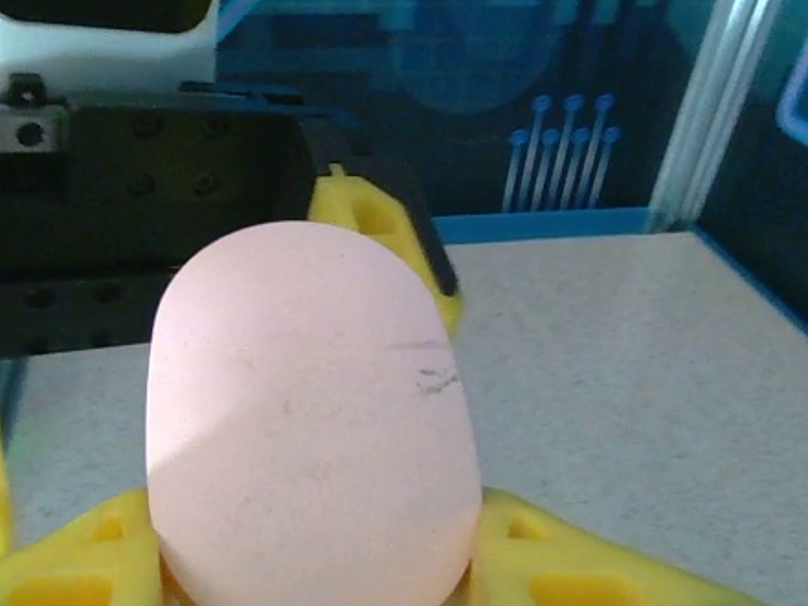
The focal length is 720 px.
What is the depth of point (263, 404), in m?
0.088
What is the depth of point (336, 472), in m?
0.083
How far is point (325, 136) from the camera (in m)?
0.175
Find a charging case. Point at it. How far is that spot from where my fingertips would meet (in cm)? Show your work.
Where the fingertips would meet: at (320, 538), depth ~ 9.3 cm
Charging case: at (311, 448), depth ~ 8.5 cm
Forward = object depth - fingertip depth = 8.5 - 9.3 = -0.8 cm
Right of the fingertips ~ -0.1 cm
Down from the fingertips ~ -1.4 cm
Total distance = sqrt(forward**2 + right**2 + down**2) = sqrt((-0.8)**2 + (-0.1)**2 + (-1.4)**2) = 1.6 cm
